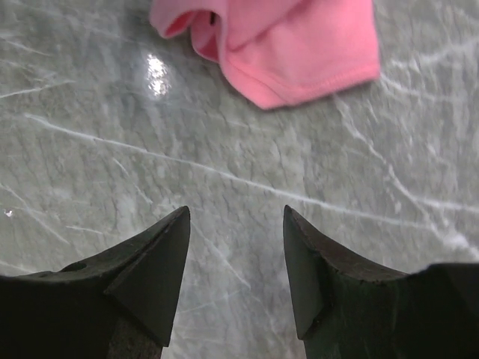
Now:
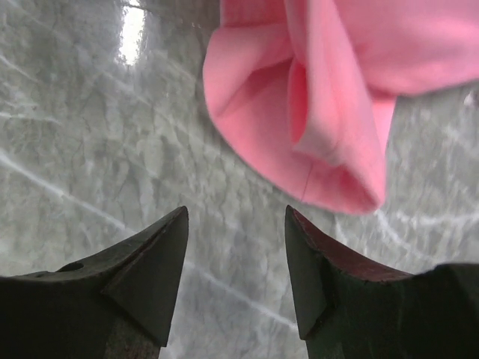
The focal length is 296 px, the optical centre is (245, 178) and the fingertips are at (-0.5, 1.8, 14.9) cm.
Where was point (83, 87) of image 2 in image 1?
[81, 47]
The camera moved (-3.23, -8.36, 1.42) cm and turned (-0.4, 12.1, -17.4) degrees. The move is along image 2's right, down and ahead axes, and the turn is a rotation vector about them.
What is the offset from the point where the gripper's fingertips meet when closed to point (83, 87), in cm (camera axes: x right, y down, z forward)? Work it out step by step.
Match in image 1: (81, 47)
Lens distortion: small
Corrected for the turn = (81, 47) rotated by (0.4, -12.1, 17.4) degrees = (45, -34)
Parallax in y = -34 − 87 = -121 px
Pixels from centre = -34 − 178 = -212 px
Depth = (focal length × move down − pixels from centre × move ahead) ÷ parallax = (296 × (-8.36) − (-212) × 1.42) ÷ (-121) = (-2474.56 − (-301.04)) ÷ (-121) = -2173.52 ÷ (-121) = 18.0 cm
Right of the camera = (x − centre x) × depth ÷ focal length = (83 − 245) × 18.0 ÷ 296 = -9.9 cm
Down from the camera = (y − centre y) × depth ÷ focal length = (87 − 178) × 18.0 ÷ 296 = -5.5 cm
Offset = (right, down, depth) − fingertips = (-9.9, -5.5, 18.0) − (-0.5, 1.8, 14.9) = (-9.4, -7.3, 3.1) cm
If I closed now, would that point be between the fingertips? no
